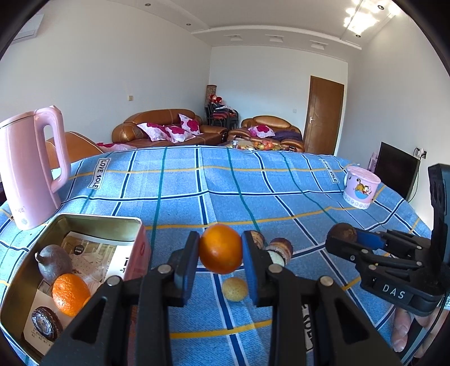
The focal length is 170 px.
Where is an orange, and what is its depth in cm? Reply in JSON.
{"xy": [221, 244], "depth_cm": 10.9}
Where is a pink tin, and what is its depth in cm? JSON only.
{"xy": [361, 183], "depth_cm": 30.6}
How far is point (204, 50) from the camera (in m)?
3.28
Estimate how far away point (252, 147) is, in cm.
198.4
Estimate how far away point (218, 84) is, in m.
3.92
